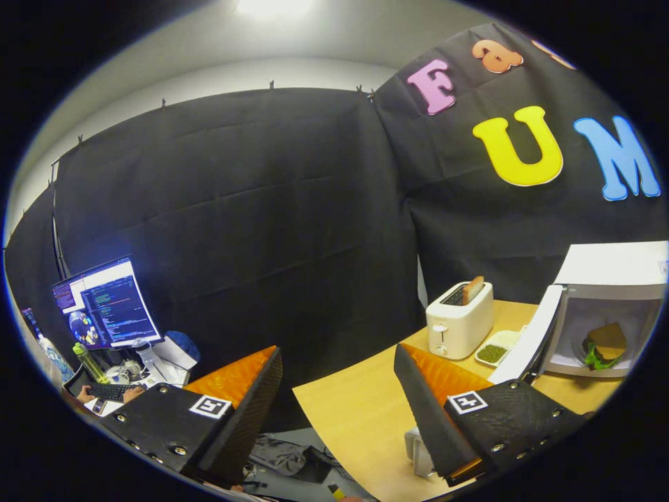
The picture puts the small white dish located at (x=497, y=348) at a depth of 412 millimetres.
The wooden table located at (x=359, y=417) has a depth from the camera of 356 millimetres.
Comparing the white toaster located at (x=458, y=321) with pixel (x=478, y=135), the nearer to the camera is the white toaster located at (x=458, y=321).
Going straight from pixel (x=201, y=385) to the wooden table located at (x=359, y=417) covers 445 millimetres.
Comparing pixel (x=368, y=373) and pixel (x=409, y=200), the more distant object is pixel (x=409, y=200).
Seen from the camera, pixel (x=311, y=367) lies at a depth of 840 millimetres.
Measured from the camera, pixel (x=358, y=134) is 1009 millimetres away.
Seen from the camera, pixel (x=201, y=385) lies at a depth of 79 millimetres.
